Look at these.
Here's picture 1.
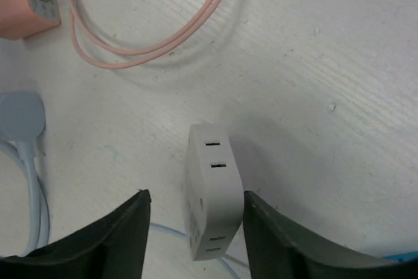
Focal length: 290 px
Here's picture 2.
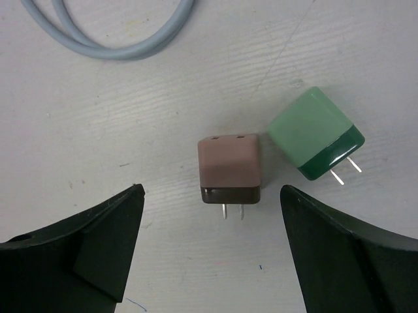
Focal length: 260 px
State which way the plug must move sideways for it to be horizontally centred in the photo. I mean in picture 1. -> right
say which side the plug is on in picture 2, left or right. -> right
